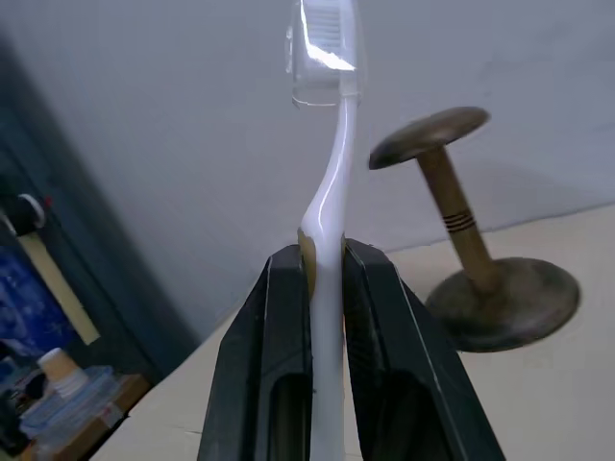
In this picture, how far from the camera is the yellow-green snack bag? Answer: No yellow-green snack bag visible.
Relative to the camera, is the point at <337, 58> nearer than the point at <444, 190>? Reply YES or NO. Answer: YES.
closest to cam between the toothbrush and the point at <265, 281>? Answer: The point at <265, 281>.
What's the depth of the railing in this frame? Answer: Not found.
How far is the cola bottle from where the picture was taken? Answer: Not visible.
